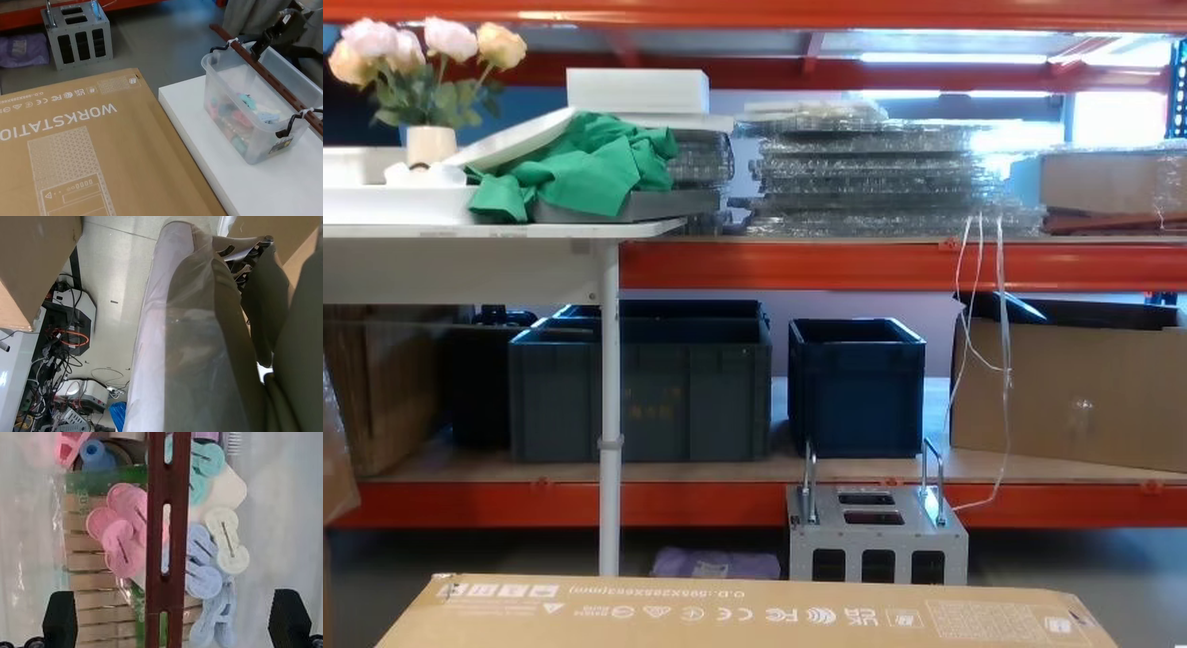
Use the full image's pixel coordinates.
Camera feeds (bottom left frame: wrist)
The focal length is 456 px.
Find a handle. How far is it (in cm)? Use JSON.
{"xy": [167, 488], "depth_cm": 19.5}
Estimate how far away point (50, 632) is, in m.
0.16
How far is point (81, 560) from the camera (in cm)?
34.1
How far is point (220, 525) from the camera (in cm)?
35.0
